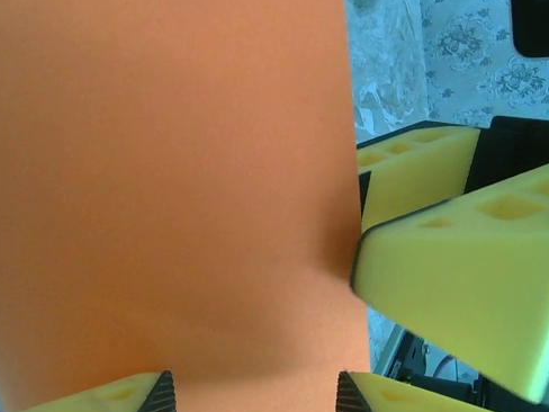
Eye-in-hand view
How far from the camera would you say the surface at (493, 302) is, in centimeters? 7.8
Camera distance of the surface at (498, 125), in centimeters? 14.9
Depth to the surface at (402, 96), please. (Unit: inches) 18.0
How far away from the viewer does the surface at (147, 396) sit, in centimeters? 7.3
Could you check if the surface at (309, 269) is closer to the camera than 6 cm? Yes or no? No
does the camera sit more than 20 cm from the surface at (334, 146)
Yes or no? No
